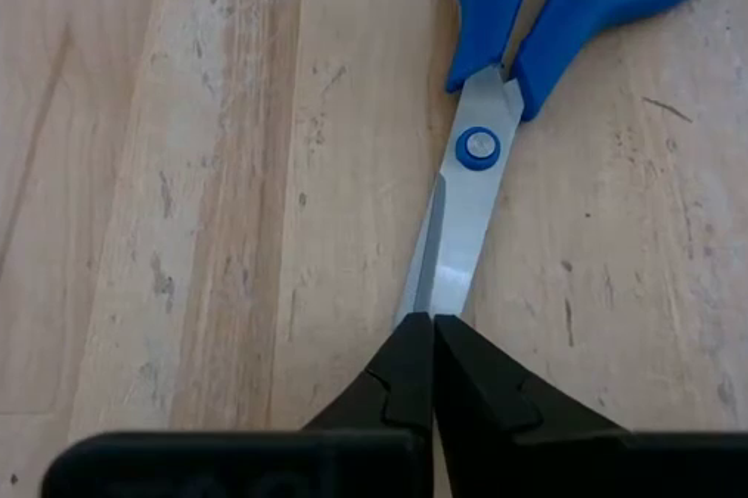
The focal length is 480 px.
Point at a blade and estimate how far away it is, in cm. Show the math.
Pixel: (449, 242)
Edges: (434, 191), (492, 208)
Apparent size = sqrt((492 - 434)^2 + (208 - 191)^2) = 60 px
Real size: about 1.4 cm
Depth = focal length * real size / apparent size = 480 * 1.4 / 60 = 11.2 cm
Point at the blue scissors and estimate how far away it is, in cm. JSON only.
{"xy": [587, 6], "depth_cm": 11.7}
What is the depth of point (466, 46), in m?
0.119
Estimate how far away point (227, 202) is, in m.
0.122
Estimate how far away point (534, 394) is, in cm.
6.8
